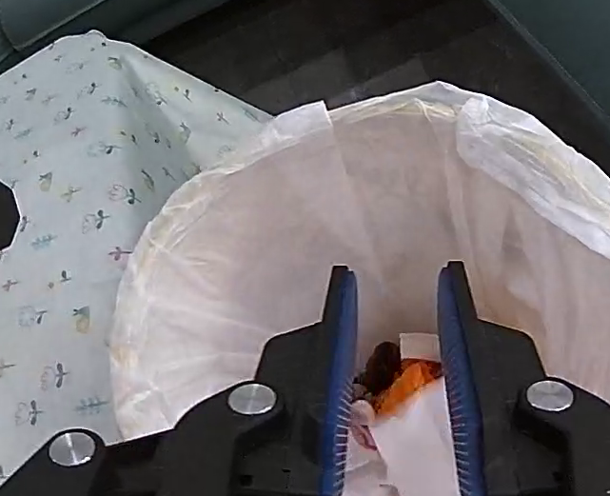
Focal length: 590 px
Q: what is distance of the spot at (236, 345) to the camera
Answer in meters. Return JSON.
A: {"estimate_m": 0.365}
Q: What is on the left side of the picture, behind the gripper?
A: It is a pale cloth printed with small flowers and plants.
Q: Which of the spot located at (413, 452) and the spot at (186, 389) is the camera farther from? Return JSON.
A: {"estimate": "spot located at (413, 452)"}
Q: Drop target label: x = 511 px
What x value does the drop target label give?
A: The label gives an x value of 511 px.
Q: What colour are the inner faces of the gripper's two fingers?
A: Dark blue
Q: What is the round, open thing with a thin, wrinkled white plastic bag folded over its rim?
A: It is a bin with a liner in it.
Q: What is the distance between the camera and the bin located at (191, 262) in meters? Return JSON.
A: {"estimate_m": 0.327}
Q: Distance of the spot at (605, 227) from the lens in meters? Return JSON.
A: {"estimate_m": 0.234}
